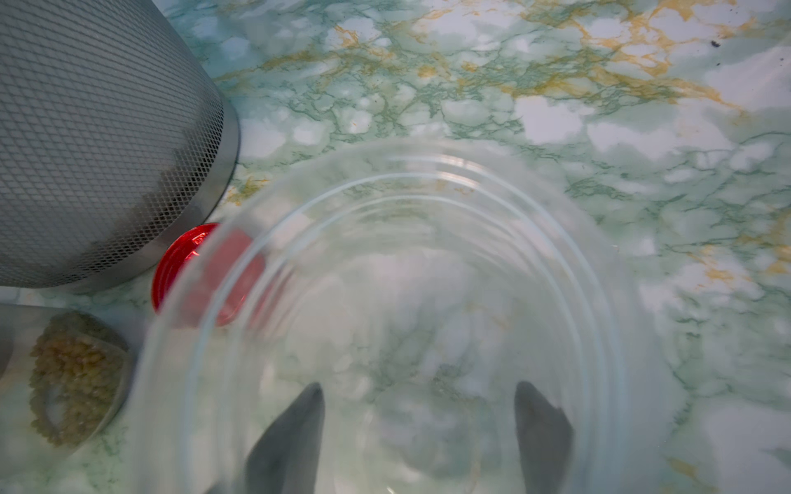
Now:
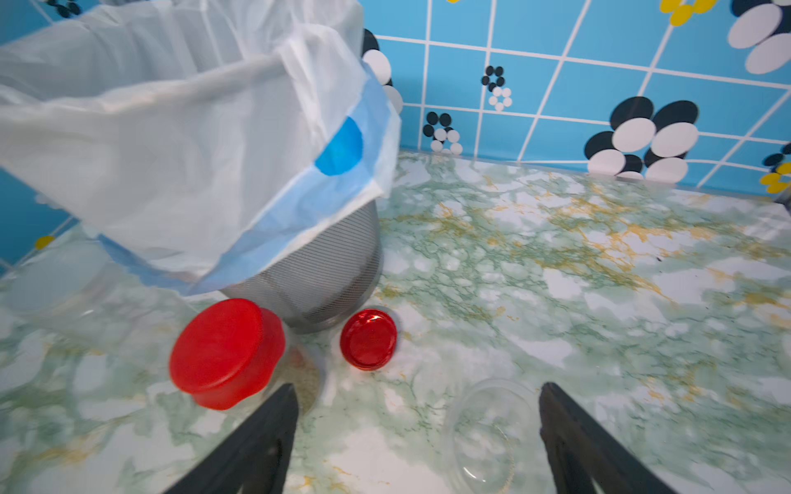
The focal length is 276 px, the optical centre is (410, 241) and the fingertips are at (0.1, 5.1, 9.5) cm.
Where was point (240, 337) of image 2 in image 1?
out of view
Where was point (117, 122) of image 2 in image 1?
out of view
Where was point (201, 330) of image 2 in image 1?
out of view
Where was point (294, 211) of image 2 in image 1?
out of view
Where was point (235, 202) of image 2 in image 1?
out of view
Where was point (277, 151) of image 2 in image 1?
out of view
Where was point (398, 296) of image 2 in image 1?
[266, 194]
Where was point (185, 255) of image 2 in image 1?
out of view
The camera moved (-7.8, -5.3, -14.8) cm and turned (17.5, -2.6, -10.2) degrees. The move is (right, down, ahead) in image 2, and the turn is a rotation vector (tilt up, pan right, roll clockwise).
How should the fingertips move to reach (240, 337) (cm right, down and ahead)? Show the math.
Same point in image 1: out of view, so can't triangulate
Depth by eye ≈ 20.1 cm
Right of the camera ≈ -12.5 cm
Down from the camera ≈ 6.5 cm
Offset = (right, down, depth) - fingertips = (-12.5, 6.5, 20.1) - (0.1, 5.1, 9.5) = (-12.6, 1.4, 10.6) cm
Is that point where the fingertips would close? no
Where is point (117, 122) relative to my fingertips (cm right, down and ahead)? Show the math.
Same point in image 1: out of view, so can't triangulate
Depth by eye ≈ 12.1 cm
Right of the camera ≈ -12.9 cm
Down from the camera ≈ -4.9 cm
Offset = (right, down, depth) - fingertips = (-12.9, -4.9, 12.1) - (0.1, 5.1, 9.5) = (-13.0, -10.0, 2.6) cm
Is that point where the fingertips would close? no
